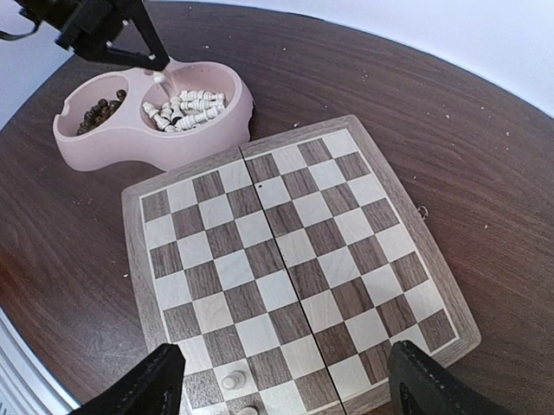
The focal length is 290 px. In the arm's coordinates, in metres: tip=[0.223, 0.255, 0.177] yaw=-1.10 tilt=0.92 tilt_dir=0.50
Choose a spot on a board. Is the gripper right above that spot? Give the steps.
Board: at (286, 258)
Going straight down, the gripper lands at: (293, 357)
Gap right in the picture ≈ -0.004 m
Gap up in the picture ≈ 0.086 m
Picture right, in the arm's axes = (cos(yaw), sin(yaw)) = (cos(-1.10), sin(-1.10)) = (0.454, -0.891)
Picture up, in the arm's axes = (-sin(yaw), cos(yaw)) = (0.891, 0.454)
Move = gap right × picture right + gap up × picture up = -0.004 × (0.454, -0.891) + 0.086 × (0.891, 0.454) = (0.075, 0.043) m
New position = tip + move = (0.223, 0.255) + (0.075, 0.043) = (0.298, 0.298) m
Distance to move = √(0.075² + 0.043²) = 0.086 m
Lined up (within 0.02 m)? 0.086 ≥ 0.02, so no
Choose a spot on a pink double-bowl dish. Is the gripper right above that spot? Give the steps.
Pink double-bowl dish: at (130, 136)
Going straight down, the gripper lands at: (293, 357)
Gap right in the picture ≈ -0.187 m
Gap up in the picture ≈ 0.229 m
Picture right, in the arm's axes = (cos(yaw), sin(yaw)) = (cos(-1.10), sin(-1.10)) = (0.454, -0.891)
Picture up, in the arm's axes = (-sin(yaw), cos(yaw)) = (0.891, 0.454)
Move = gap right × picture right + gap up × picture up = -0.187 × (0.454, -0.891) + 0.229 × (0.891, 0.454) = (0.119, 0.271) m
New position = tip + move = (0.223, 0.255) + (0.119, 0.271) = (0.342, 0.526) m
Distance to move = √(0.119² + 0.271²) = 0.296 m
Lined up (within 0.02 m)? 0.296 ≥ 0.02, so no
